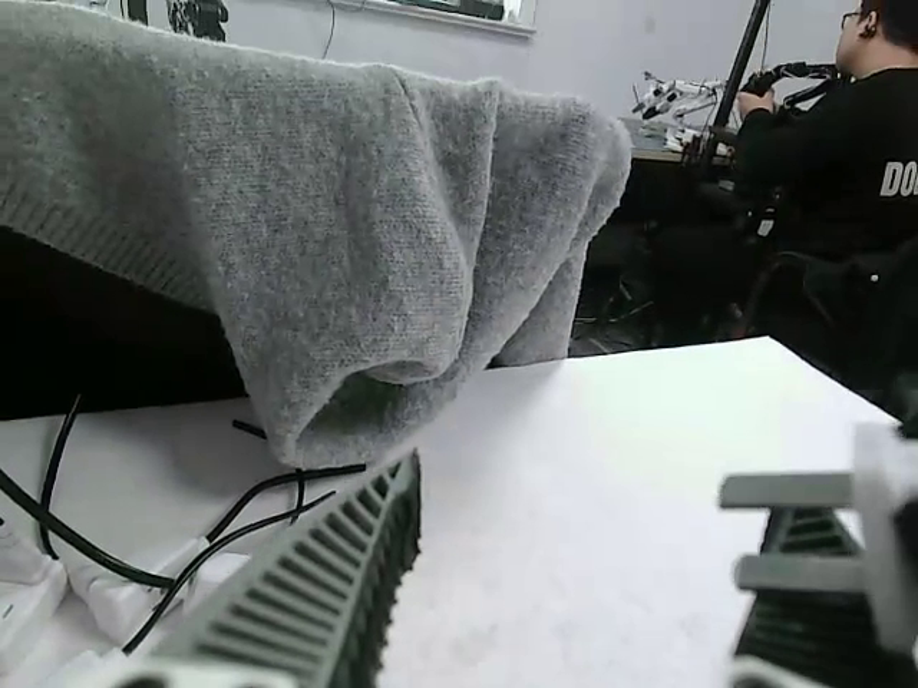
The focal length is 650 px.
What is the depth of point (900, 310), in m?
1.36
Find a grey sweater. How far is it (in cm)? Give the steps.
Position in the image: (332, 215)
Edges: (257, 415), (319, 60)
Span in pixels = sqrt((319 - 257)**2 + (415 - 60)**2) = 360 px
True span ~ 20.0 cm
Distance from the camera = focal length * true span / span in pixels = 650 * 20.0 / 360 = 36.1 cm
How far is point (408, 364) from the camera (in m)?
0.38
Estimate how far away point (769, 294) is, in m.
1.68
